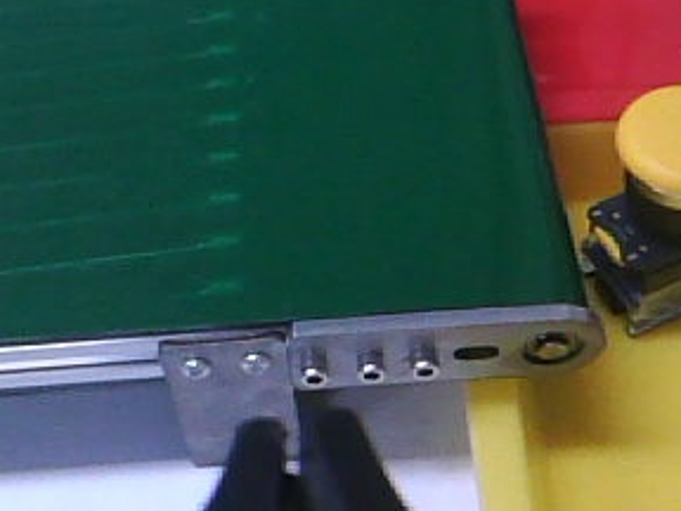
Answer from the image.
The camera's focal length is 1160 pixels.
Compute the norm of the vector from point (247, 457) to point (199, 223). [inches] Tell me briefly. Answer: The estimated distance from point (199, 223) to point (247, 457) is 8.5in.
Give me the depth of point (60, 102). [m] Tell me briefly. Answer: In camera coordinates, point (60, 102) has a depth of 0.343m.
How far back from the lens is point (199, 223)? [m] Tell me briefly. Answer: From the viewpoint of this photo, point (199, 223) is 0.316m away.
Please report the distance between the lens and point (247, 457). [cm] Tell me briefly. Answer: Seen from the camera, point (247, 457) lies at a depth of 10.3cm.
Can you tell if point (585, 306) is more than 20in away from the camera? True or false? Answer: false
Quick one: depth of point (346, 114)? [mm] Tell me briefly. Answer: Measured from the camera, point (346, 114) is 338mm away.
